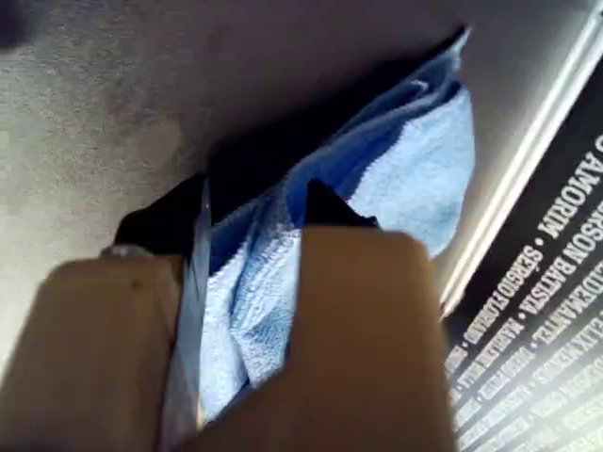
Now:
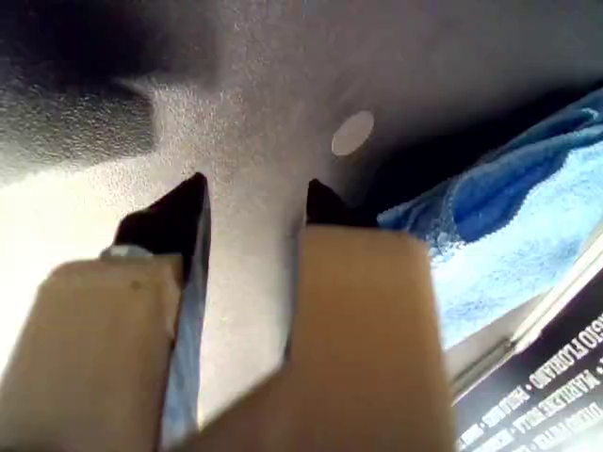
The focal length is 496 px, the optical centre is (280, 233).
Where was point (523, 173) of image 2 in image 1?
[365, 151]
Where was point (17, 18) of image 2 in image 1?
out of view
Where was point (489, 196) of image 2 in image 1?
[335, 178]
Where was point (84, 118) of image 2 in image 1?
out of view
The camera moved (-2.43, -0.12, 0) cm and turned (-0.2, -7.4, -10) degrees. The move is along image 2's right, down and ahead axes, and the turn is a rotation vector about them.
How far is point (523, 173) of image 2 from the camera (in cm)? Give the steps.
In image 1: (365, 151)
Lens distortion: small
With the camera's turn undone = (365, 151) rotated by (0.2, 7.4, 10) degrees = (446, 169)
Parallax in x = 446 − 523 = -77 px
Pixels from centre = 446 − 280 = 166 px
Depth = (focal length × move right − pixels from centre × move ahead) ÷ parallax = (496 × (-2.43) − 166 × 0) ÷ (-77) = (-1205.28 − 0) ÷ (-77) = -1205.28 ÷ (-77) = 15.7 cm
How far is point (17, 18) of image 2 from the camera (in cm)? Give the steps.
In image 1: out of view, so can't triangulate
Depth ≈ 6.0 cm
